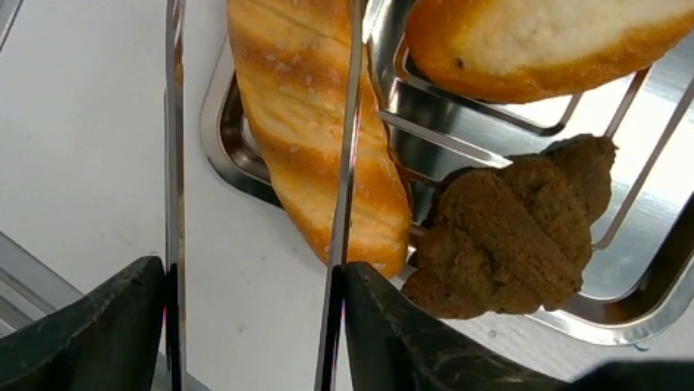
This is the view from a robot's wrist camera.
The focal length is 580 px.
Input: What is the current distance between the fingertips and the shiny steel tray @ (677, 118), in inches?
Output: 9.2
